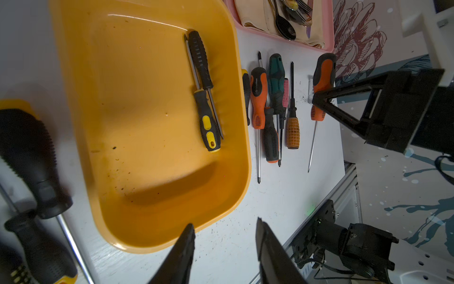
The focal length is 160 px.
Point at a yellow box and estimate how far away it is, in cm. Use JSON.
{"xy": [147, 122], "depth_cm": 19.4}
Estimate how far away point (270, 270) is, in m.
0.07
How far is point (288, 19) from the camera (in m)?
0.34
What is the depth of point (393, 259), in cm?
28.6
